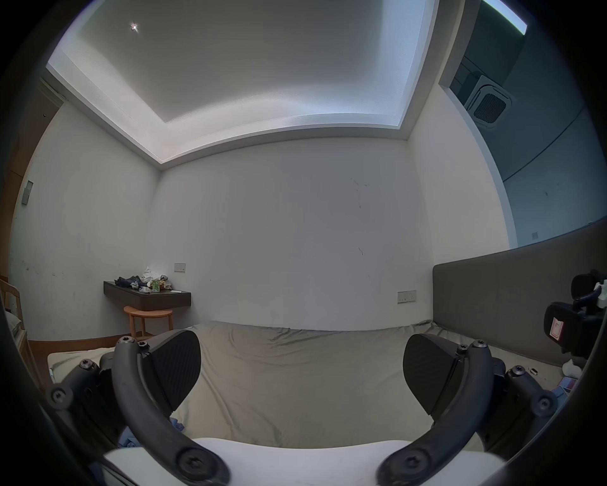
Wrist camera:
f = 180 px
estimated depth of the surface at 408,325 (metres): 1.25
the surface at 225,257 observed depth (metres): 1.57
the surface at 416,210 depth (from camera) (metres): 1.43
